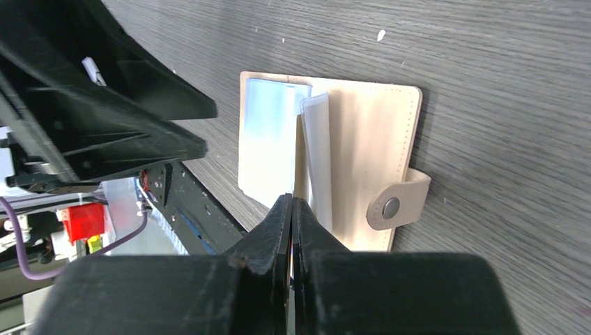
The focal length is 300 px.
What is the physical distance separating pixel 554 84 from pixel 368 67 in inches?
3.33

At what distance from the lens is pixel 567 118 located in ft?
0.367

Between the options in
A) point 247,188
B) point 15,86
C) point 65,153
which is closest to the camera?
point 15,86

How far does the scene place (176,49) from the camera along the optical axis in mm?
345

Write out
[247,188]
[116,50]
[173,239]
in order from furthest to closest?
[173,239] → [247,188] → [116,50]

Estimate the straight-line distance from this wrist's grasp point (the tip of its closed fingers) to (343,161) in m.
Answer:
0.051

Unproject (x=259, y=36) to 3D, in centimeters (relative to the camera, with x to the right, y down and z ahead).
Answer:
(-3.0, -10.3, 23.5)

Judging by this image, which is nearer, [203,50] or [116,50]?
[116,50]

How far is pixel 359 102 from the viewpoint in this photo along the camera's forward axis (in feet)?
0.557

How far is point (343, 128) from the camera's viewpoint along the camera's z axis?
0.181 meters

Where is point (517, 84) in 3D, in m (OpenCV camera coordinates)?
(0.090, -0.034, 0.121)

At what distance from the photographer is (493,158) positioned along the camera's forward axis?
131 millimetres

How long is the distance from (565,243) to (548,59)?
0.072m

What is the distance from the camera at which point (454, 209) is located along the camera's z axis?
14.6 cm

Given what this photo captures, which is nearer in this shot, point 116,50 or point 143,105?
point 116,50

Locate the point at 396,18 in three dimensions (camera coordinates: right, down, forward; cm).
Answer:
(5.1, -7.7, 15.4)

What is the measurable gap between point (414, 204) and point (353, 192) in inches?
1.62

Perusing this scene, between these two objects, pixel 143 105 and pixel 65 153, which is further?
pixel 143 105

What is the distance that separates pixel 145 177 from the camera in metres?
0.465

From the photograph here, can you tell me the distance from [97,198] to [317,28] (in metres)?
0.774

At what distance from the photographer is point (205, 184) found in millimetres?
339

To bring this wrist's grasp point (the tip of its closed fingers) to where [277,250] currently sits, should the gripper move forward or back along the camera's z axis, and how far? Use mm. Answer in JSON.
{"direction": "back", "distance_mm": 69}

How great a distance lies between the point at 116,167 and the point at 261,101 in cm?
10.7

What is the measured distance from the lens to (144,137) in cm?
18.3

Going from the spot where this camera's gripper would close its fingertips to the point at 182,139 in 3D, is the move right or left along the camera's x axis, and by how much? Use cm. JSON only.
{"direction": "left", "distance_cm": 6.8}

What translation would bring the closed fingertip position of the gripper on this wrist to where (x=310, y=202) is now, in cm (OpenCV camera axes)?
(1.0, 0.1, 0.9)

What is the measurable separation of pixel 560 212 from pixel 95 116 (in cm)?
23.0
